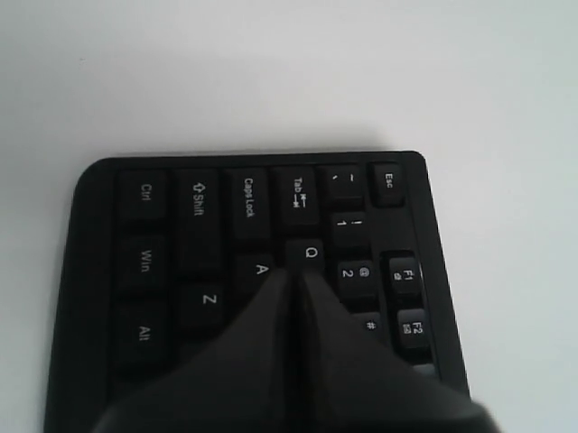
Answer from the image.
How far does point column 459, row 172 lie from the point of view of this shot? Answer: Somewhere near 212 mm.
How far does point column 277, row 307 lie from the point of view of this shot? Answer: Somewhere near 92 mm.
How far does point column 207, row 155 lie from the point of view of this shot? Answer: Somewhere near 175 mm.
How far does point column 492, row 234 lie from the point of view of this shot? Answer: Somewhere near 206 mm.
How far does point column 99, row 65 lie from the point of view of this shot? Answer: Somewhere near 193 mm.
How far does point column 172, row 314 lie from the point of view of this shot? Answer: Somewhere near 152 mm.
